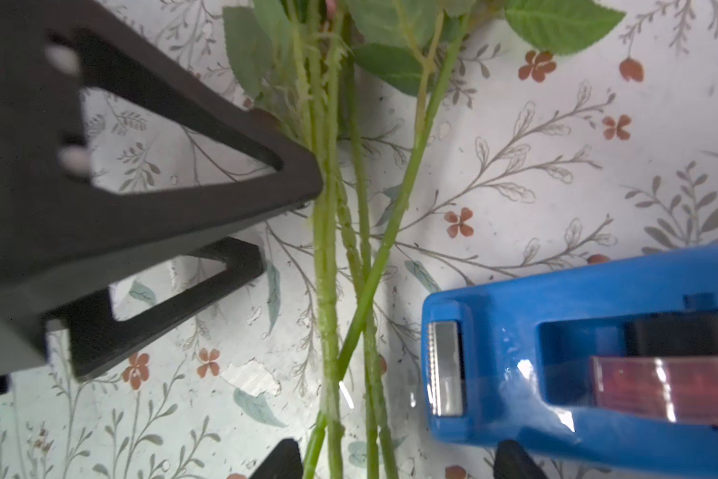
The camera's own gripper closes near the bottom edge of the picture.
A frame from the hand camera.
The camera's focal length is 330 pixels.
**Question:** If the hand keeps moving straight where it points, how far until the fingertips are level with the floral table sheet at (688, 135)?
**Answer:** Estimated 0.080 m.

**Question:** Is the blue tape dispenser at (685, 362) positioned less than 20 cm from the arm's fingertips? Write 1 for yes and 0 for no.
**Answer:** 1

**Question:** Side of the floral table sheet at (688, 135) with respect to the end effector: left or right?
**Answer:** Right, as far as I can tell.

